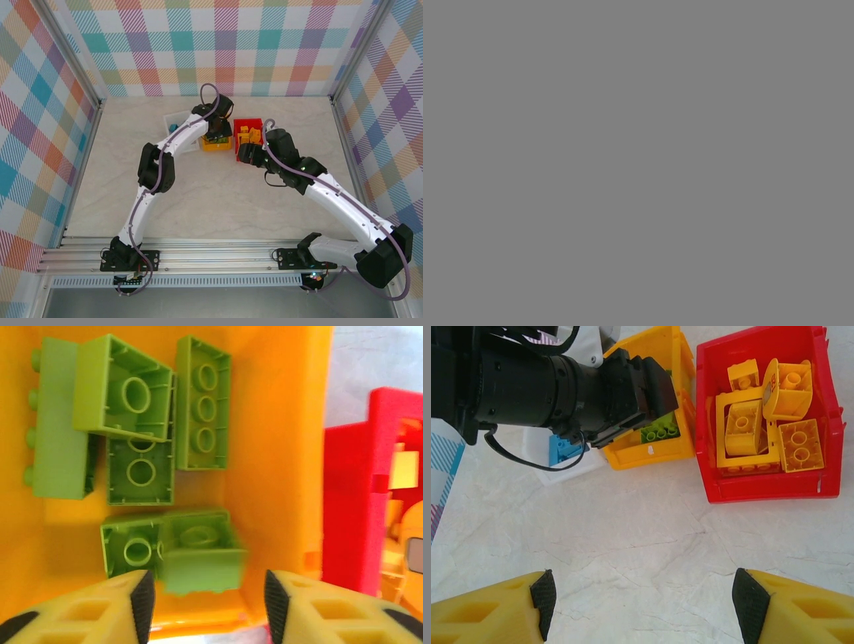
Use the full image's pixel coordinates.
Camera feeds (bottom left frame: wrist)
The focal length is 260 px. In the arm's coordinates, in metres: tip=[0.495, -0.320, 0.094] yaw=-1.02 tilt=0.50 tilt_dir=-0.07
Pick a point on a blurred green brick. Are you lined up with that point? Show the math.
Blurred green brick: at (201, 555)
Where the gripper would land: (196, 566)
Gap right in the picture ≈ 0.003 m
Gap up in the picture ≈ 0.004 m
Picture right, in the arm's axes = (cos(yaw), sin(yaw)) = (cos(-1.02), sin(-1.02)) = (0.523, -0.852)
Picture up, in the arm's axes = (-sin(yaw), cos(yaw)) = (0.852, 0.523)
Move = gap right * picture right + gap up * picture up = 0.003 * (0.523, -0.852) + 0.004 * (0.852, 0.523) = (0.005, 0.000) m
New position = tip + move = (0.495, -0.320) + (0.005, 0.000) = (0.500, -0.320) m
Distance to move = sqrt(0.005^2 + 0.000^2) = 0.005 m
Lined up (within 0.02 m)? 0.005 < 0.02, so yes
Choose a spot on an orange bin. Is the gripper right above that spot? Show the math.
Orange bin: at (284, 458)
Where the gripper would land: (196, 566)
Gap right in the picture ≈ 0.029 m
Gap up in the picture ≈ 0.044 m
Picture right, in the arm's axes = (cos(yaw), sin(yaw)) = (cos(-1.02), sin(-1.02)) = (0.523, -0.852)
Picture up, in the arm's axes = (-sin(yaw), cos(yaw)) = (0.852, 0.523)
Move = gap right * picture right + gap up * picture up = 0.029 * (0.523, -0.852) + 0.044 * (0.852, 0.523) = (0.053, -0.002) m
New position = tip + move = (0.495, -0.320) + (0.053, -0.002) = (0.548, -0.322) m
Distance to move = sqrt(0.053^2 + (-0.002)^2) = 0.053 m
Lined up (within 0.02 m)? 0.053 >= 0.02, so no
